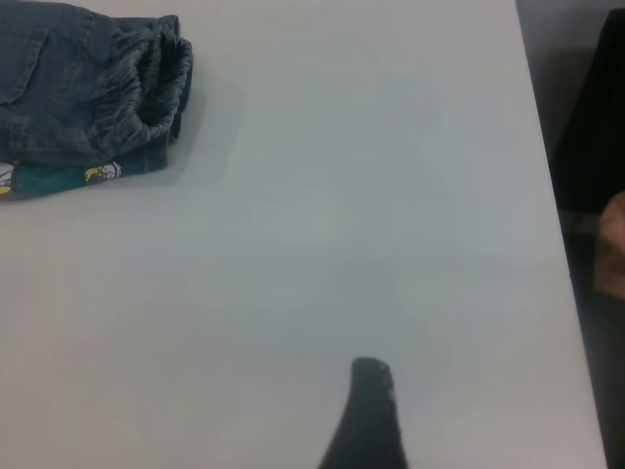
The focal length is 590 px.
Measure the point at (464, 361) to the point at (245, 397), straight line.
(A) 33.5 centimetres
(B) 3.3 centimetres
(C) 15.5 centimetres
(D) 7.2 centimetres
(C) 15.5 centimetres
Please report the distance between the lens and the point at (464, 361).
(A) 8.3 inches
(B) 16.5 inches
(B) 16.5 inches
